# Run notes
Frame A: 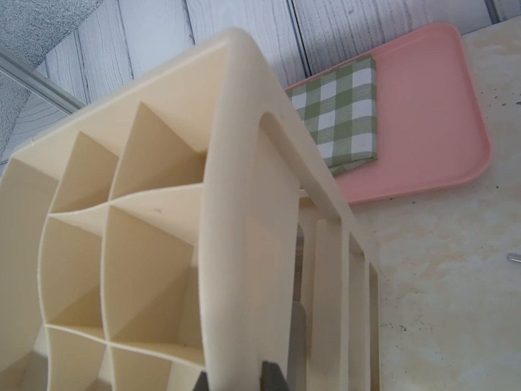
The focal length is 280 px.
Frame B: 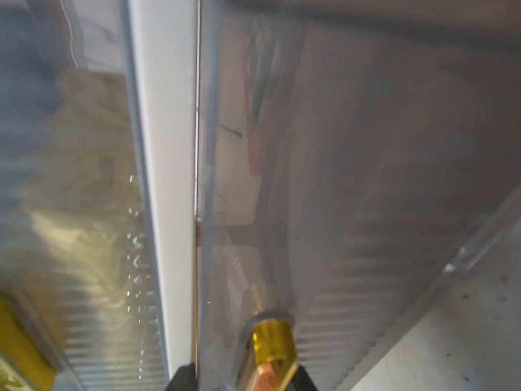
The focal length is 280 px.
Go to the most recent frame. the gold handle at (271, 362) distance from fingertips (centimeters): 1.5
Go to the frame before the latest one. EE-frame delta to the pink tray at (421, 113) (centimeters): 21.1 right, 3.7 up, 28.2 forward
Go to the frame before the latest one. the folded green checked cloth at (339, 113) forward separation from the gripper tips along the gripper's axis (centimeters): 33.2
